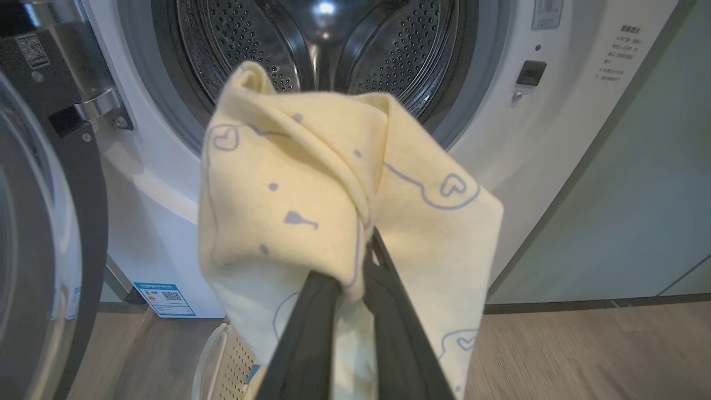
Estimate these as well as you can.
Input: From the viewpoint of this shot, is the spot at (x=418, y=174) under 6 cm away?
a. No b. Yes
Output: a
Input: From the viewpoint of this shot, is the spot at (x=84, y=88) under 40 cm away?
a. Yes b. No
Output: a
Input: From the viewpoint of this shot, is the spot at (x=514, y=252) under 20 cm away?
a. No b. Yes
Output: a
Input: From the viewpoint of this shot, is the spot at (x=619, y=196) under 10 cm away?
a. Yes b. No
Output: b
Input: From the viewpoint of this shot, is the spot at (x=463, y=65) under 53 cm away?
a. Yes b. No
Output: a
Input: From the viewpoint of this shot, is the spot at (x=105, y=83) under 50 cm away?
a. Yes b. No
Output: a
